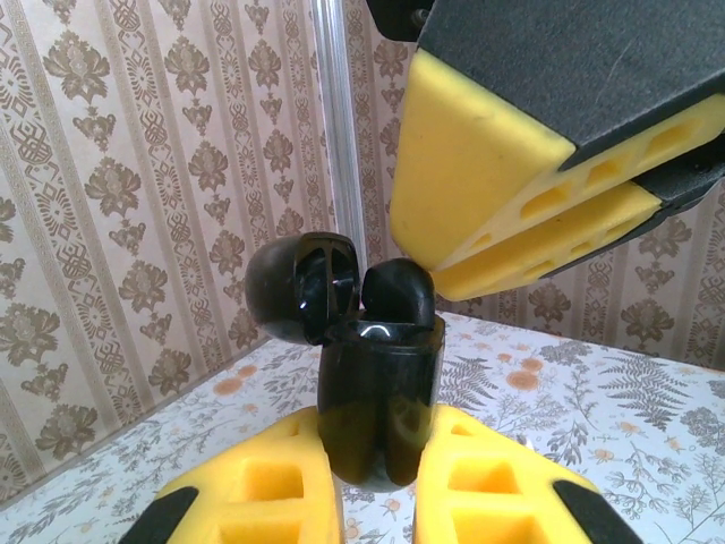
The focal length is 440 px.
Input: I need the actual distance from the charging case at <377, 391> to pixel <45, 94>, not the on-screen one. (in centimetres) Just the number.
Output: 58.0
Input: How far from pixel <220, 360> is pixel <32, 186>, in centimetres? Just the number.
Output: 36.2
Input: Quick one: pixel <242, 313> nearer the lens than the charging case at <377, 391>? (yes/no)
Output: No
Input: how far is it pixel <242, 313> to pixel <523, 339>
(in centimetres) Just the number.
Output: 45.6
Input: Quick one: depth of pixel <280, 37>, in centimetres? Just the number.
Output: 71.8
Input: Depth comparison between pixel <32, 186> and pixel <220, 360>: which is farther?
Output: pixel <220, 360>
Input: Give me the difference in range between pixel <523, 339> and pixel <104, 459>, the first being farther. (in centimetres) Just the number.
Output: 16.0
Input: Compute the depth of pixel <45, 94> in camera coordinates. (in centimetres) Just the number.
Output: 47.7
